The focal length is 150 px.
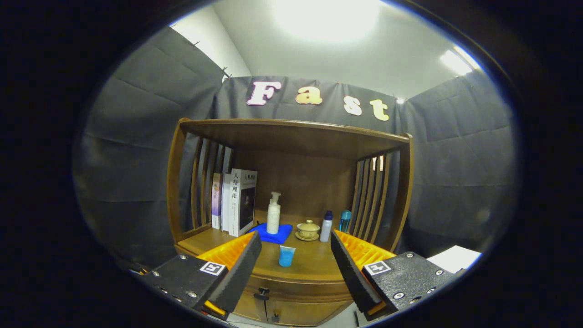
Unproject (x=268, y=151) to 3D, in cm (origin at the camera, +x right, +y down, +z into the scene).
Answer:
(-10.7, -8.8, 60.5)

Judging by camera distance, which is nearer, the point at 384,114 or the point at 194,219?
the point at 194,219

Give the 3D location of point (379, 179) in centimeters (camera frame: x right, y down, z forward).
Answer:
(24.4, 3.0, 38.1)

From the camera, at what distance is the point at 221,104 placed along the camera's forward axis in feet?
3.415

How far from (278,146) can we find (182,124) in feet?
1.008

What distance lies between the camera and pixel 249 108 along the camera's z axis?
3.503 feet

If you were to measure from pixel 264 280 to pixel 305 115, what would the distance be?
1108mm

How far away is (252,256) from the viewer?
0.106 meters

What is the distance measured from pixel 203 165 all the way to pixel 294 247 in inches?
16.59

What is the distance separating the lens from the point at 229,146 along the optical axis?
54.0 centimetres

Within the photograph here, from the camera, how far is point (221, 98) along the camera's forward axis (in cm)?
105.1

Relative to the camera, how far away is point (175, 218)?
0.904ft

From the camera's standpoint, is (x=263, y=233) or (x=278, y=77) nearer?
(x=263, y=233)

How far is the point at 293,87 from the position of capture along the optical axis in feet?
3.524

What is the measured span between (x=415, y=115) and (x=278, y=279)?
157.4 centimetres

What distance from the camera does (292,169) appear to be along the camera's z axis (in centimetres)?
60.4

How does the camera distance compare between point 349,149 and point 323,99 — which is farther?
point 323,99
